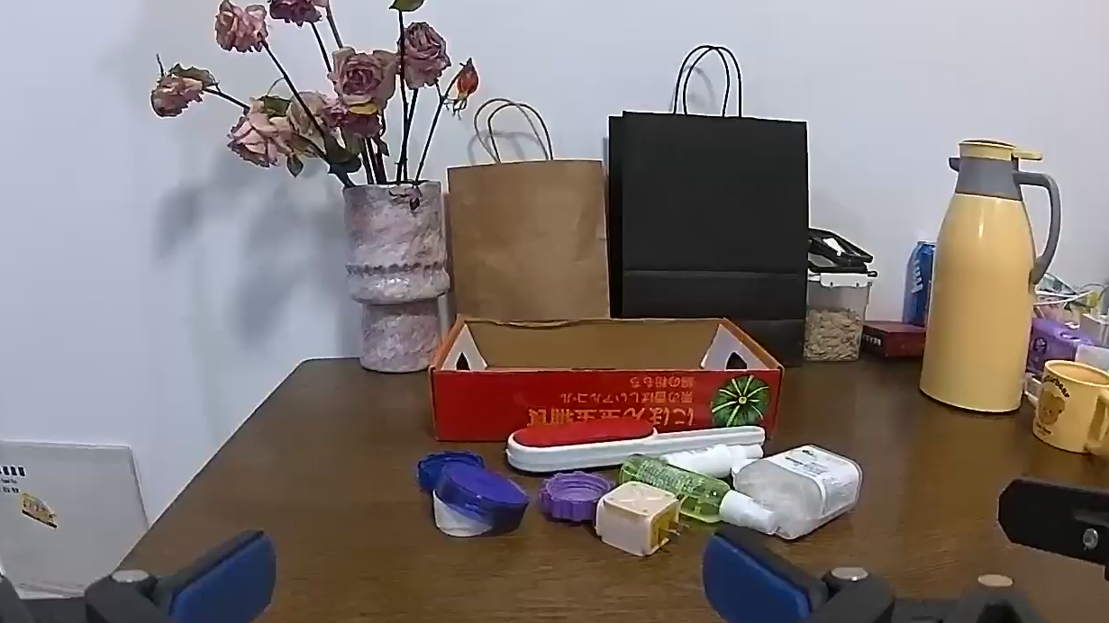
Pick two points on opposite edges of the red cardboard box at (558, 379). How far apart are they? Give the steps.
Real size ≈ 32.7 cm
Edges: (431, 379), (780, 379)
Apparent size = 780 - 431 = 349 px
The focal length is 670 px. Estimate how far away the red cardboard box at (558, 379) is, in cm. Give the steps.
Distance from the camera = focal length × real size / apparent size = 670 × 32.7 / 349 = 62.8 cm
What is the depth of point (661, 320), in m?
0.812
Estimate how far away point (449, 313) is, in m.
0.955
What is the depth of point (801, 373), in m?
0.811
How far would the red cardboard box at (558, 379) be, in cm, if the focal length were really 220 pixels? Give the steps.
Distance from the camera = focal length × real size / apparent size = 220 × 32.7 / 349 = 20.6 cm
